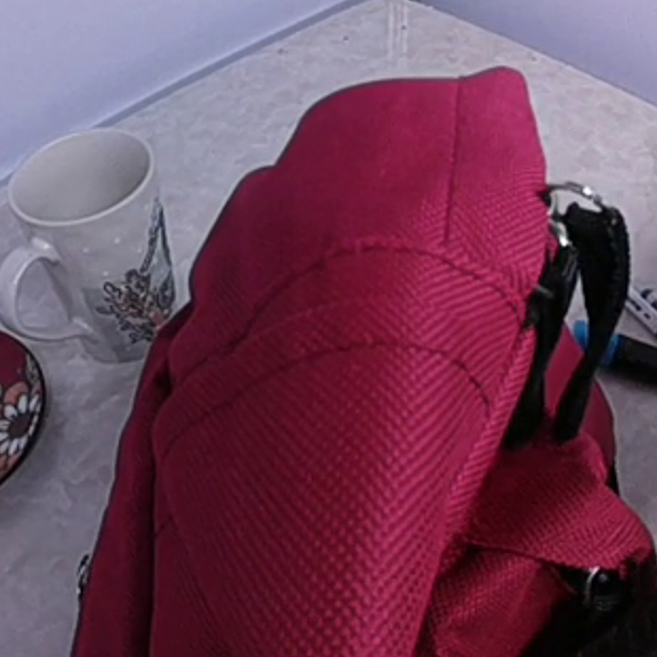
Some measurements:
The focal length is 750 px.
Would a gripper starting at the right edge of the image have more or less risk of hitting the white flowered mug than one at the left edge? Less
A hand reaching in from which edge of the photo is more likely to knock the white flowered mug, left or right? Left
